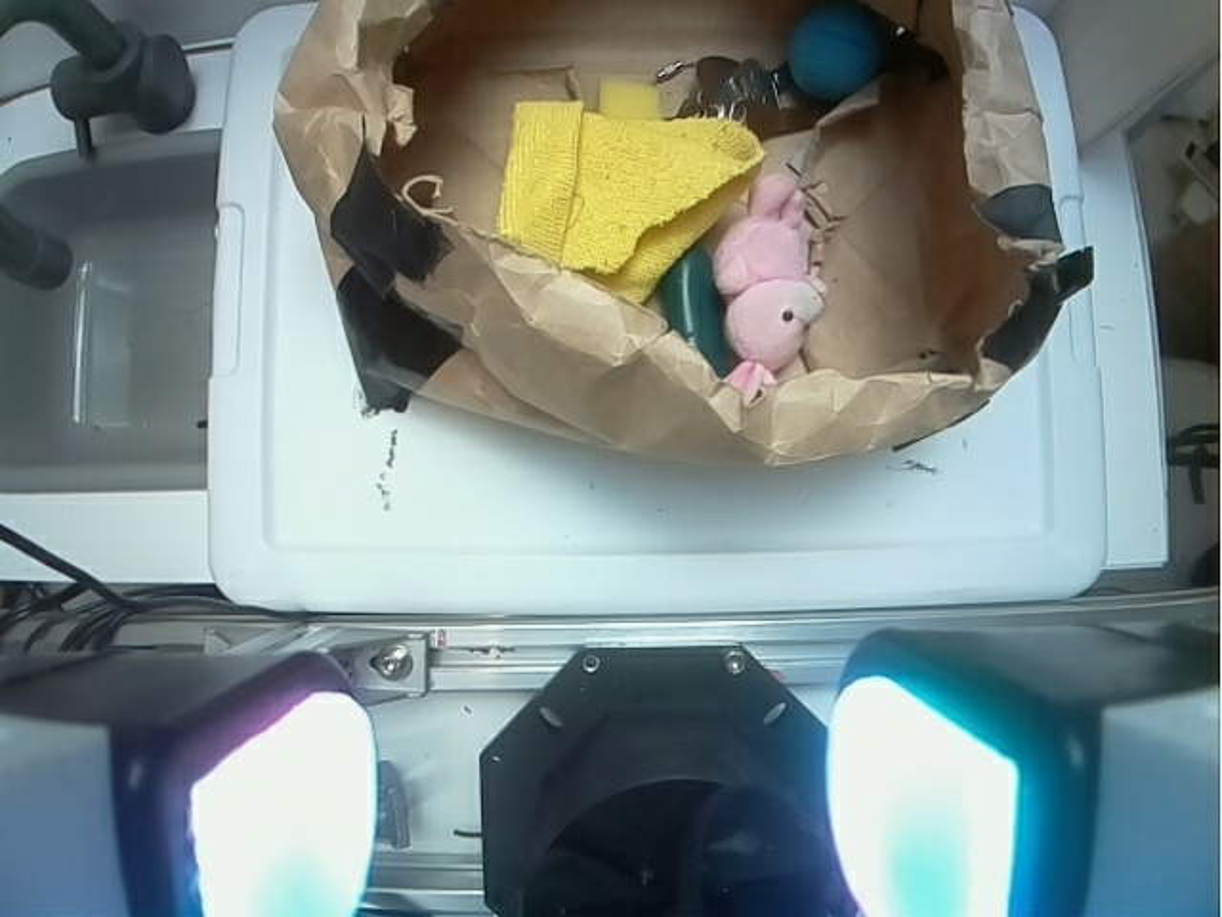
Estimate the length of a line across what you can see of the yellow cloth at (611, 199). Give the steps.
Actual size ≈ 8.6 cm
Edges: (505, 182), (718, 217)
Size in the image = √((718 − 505)² + (217 − 182)²) = 216 px
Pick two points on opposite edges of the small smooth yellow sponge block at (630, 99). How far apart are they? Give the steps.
Actual size ≈ 2.6 cm
Edges: (600, 99), (661, 99)
Size in the image = 661 − 600 = 61 px
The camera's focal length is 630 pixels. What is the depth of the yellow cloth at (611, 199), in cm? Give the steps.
Depth = focal length × actual size / size in the image = 630 × 8.6 / 216 = 25.1 cm
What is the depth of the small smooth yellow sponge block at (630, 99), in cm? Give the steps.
Depth = focal length × actual size / size in the image = 630 × 2.6 / 61 = 26.9 cm
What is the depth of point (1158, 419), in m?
0.28
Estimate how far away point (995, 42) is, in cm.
18.7
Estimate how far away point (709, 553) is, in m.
0.27
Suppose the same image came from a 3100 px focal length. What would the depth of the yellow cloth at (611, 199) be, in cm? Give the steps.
Depth = focal length × actual size / size in the image = 3100 × 8.6 / 216 = 123.4 cm
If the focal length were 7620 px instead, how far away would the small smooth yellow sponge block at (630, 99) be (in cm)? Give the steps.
Depth = focal length × actual size / size in the image = 7620 × 2.6 / 61 = 324.8 cm
